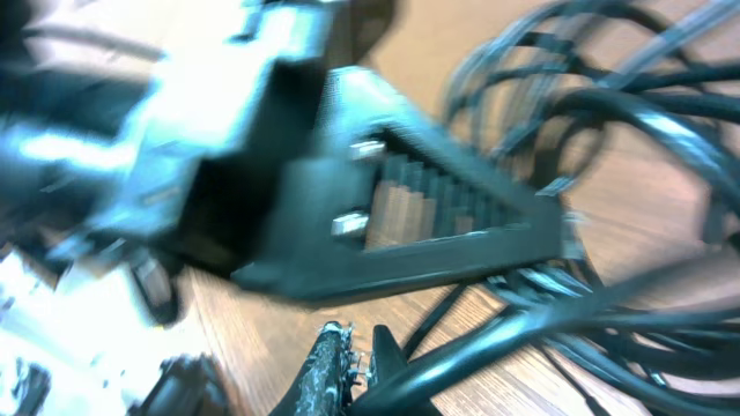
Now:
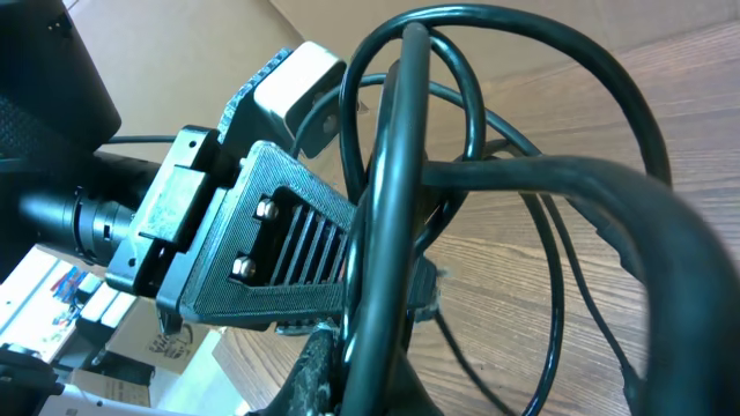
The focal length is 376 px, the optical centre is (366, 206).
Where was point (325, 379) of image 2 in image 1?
on the gripper
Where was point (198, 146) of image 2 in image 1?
moved
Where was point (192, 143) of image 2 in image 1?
moved
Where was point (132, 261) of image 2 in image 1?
moved
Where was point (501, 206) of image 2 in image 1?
hidden
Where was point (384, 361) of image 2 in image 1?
on the gripper
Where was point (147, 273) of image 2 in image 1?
moved
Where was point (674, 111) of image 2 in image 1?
[669, 233]
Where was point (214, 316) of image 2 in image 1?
moved
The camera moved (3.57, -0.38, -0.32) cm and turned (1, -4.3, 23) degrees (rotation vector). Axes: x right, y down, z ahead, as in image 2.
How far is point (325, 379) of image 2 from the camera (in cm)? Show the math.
In image 1: it moves with the camera, so can't triangulate
Estimated depth ≈ 6.6 cm
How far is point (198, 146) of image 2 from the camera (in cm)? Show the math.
In image 1: it moved, so can't triangulate
Estimated depth ≈ 13.5 cm
